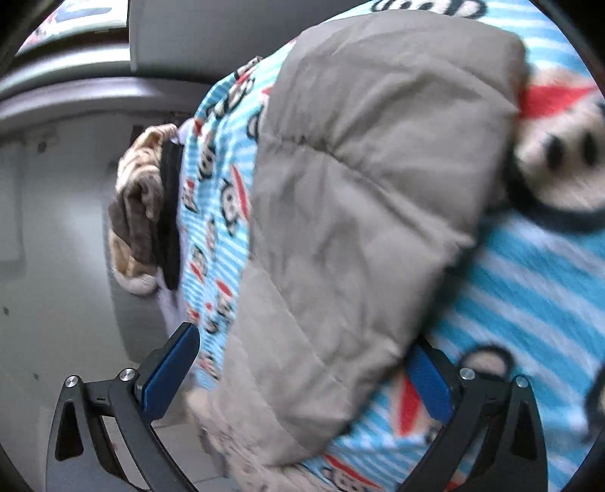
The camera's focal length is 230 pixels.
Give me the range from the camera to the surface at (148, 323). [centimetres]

Depth: 149.5 cm.

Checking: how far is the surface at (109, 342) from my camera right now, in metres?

It's 1.356 m away.

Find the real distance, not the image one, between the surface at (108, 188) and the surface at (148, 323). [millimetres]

Around 1080 mm, point to point.

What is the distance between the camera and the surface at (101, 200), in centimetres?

That's 119.6 cm.

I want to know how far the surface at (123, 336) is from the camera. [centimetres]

The camera is 139.8 cm from the surface at (123, 336).

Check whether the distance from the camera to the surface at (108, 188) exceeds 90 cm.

yes

